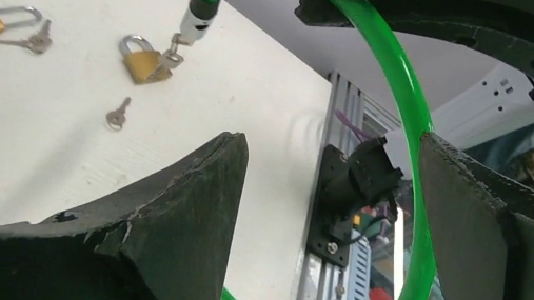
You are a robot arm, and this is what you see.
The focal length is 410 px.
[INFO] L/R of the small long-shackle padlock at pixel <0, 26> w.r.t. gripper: left
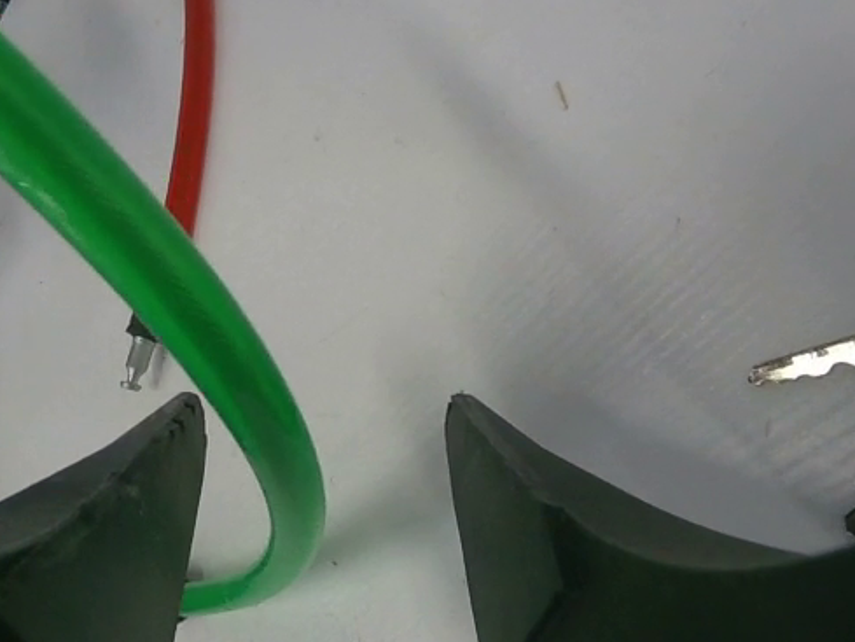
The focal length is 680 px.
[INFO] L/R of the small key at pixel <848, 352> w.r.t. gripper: right
